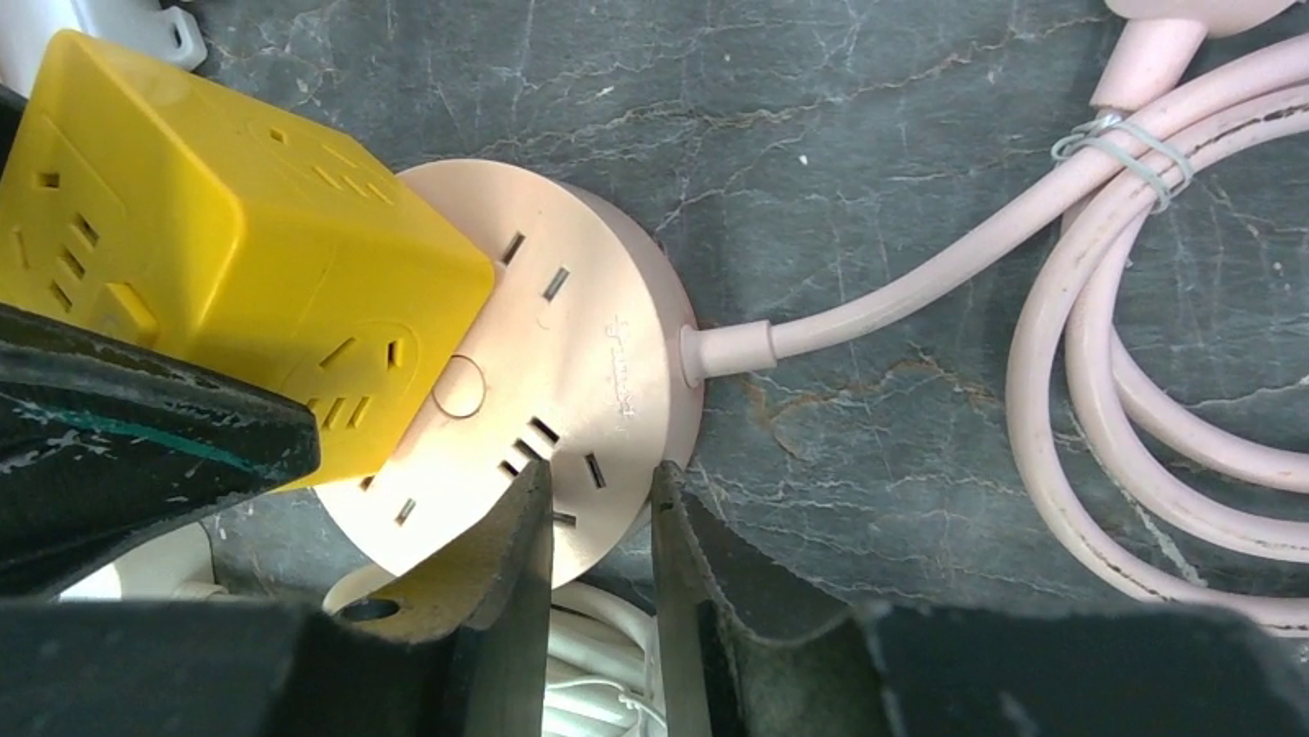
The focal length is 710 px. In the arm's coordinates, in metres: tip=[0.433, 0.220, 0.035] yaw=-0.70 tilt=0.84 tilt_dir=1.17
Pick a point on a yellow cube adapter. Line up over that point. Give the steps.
Yellow cube adapter: at (203, 230)
Going straight down, the gripper lands at: (604, 475)
Offset right in the image ≈ -0.037 m
Offset up in the image ≈ 0.044 m
Image right, in the arm's axes = (cos(yaw), sin(yaw)) = (cos(-0.70), sin(-0.70)) = (0.765, -0.644)
Image up, in the arm's axes = (-sin(yaw), cos(yaw)) = (0.644, 0.765)
Move = offset right * image right + offset up * image up = -0.037 * (0.765, -0.644) + 0.044 * (0.644, 0.765) = (0.000, 0.057) m
New position = tip + move = (0.433, 0.220) + (0.000, 0.057) = (0.433, 0.277) m
Distance to move = sqrt(0.000^2 + 0.057^2) = 0.057 m
Lined up before the move (within 0.02 m)? 0.057 >= 0.02, so no
